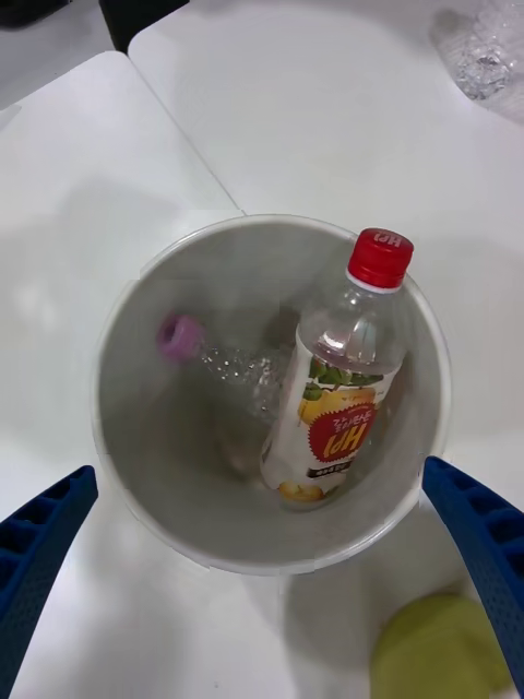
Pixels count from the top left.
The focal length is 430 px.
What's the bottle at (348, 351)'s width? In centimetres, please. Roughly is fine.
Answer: I'd say 6 centimetres.
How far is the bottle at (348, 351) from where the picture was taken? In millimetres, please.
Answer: The depth is 256 millimetres.
